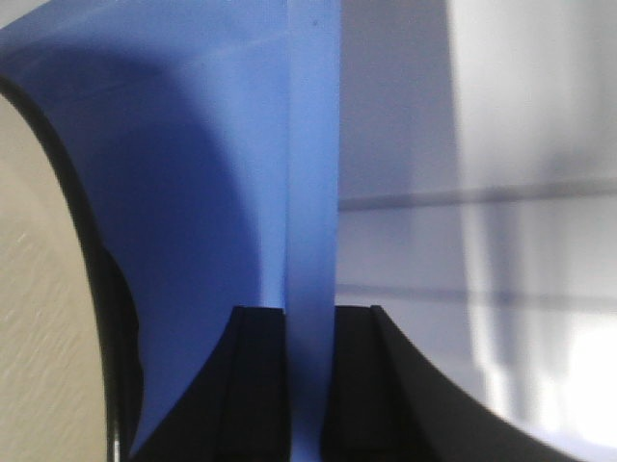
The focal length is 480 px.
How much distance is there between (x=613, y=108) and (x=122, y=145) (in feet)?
0.639

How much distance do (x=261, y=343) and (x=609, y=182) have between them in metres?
0.137

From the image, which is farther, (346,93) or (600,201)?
(346,93)

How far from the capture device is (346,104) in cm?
22.0

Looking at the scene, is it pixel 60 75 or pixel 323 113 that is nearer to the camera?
pixel 323 113

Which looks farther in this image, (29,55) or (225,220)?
(29,55)

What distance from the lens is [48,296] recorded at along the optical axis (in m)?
0.177

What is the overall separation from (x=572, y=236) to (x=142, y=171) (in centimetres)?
17.3

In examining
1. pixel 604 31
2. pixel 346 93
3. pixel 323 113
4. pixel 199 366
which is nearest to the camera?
pixel 323 113

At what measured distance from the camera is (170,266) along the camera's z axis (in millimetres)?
203

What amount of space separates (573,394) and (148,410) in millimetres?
159

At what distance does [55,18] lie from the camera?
0.662 ft

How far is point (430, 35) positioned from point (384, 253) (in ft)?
0.309

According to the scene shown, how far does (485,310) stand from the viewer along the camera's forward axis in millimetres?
193

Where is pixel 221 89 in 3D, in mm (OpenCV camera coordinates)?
(-34, -50, 189)

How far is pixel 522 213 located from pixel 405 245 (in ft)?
0.164

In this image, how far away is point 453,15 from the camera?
0.611 feet

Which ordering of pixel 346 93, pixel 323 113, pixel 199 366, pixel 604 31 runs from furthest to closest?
pixel 346 93 > pixel 199 366 > pixel 604 31 > pixel 323 113

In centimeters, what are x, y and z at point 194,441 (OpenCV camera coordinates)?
(-1.5, 3.0, 6.3)

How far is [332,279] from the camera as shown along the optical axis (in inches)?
3.52

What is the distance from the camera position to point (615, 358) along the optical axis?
17.1 centimetres

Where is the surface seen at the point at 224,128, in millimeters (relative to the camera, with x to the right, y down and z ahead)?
(-33, -34, 189)

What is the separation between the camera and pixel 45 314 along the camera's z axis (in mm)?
176
